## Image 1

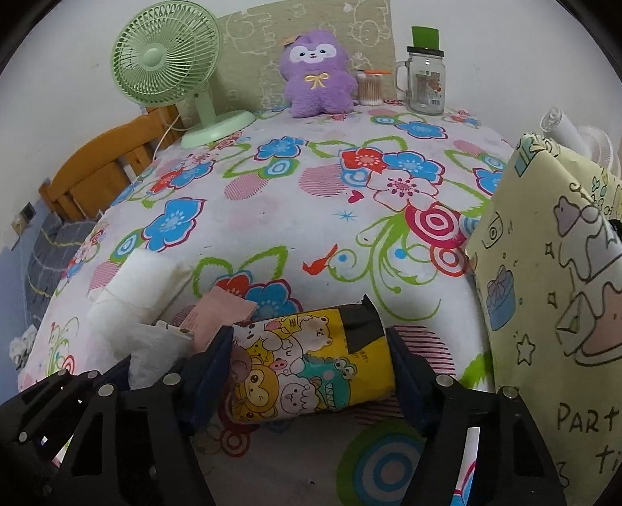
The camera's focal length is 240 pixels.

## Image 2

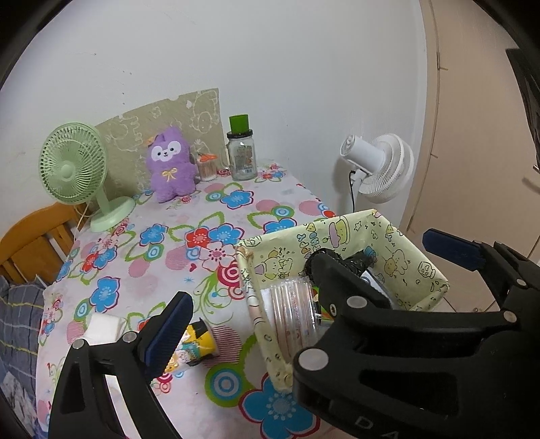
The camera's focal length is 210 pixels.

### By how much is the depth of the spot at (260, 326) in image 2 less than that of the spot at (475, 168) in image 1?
79 millimetres

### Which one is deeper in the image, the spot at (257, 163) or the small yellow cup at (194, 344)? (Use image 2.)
the spot at (257, 163)

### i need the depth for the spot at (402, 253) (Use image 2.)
approx. 216 millimetres

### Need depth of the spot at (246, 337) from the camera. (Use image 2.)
approx. 235 millimetres

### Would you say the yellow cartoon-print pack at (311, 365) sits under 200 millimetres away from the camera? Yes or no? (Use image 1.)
yes

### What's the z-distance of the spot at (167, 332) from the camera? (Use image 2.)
approx. 81 millimetres

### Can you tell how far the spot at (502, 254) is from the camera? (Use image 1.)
approx. 92 millimetres

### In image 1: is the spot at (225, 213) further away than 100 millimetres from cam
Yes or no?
yes

